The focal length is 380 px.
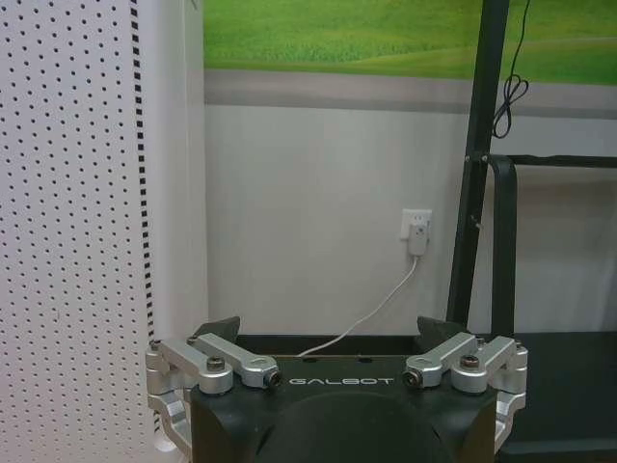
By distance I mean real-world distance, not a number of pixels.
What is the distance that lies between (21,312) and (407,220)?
858mm

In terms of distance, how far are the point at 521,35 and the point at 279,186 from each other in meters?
0.726

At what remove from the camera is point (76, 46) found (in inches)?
17.24

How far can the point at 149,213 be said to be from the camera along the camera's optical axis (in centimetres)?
49.2

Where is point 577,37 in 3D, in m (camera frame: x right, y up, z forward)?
(0.688, 0.514, 0.972)

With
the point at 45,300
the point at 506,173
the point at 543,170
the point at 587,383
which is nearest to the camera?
the point at 45,300

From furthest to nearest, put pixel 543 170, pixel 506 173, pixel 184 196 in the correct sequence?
pixel 543 170
pixel 506 173
pixel 184 196

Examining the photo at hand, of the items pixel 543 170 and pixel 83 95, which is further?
pixel 543 170

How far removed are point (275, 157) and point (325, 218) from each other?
0.687ft

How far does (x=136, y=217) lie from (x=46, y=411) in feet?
1.022

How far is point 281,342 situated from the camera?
1097 millimetres

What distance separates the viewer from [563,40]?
97.2 centimetres

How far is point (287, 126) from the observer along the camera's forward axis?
3.220 feet

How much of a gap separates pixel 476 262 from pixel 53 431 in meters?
1.023

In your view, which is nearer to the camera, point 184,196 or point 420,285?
point 184,196

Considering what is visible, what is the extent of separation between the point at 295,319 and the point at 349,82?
2.161ft

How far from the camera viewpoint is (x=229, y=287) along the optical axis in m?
1.066

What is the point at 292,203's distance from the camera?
1024 mm

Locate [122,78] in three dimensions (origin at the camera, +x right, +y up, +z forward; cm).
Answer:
(-22.2, 18.8, 44.9)

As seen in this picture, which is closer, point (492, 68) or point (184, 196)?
point (184, 196)

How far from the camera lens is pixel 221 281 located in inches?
41.76

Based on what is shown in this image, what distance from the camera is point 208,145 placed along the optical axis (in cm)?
97.9

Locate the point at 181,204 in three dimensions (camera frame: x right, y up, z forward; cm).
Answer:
(-19.1, 5.0, 56.9)
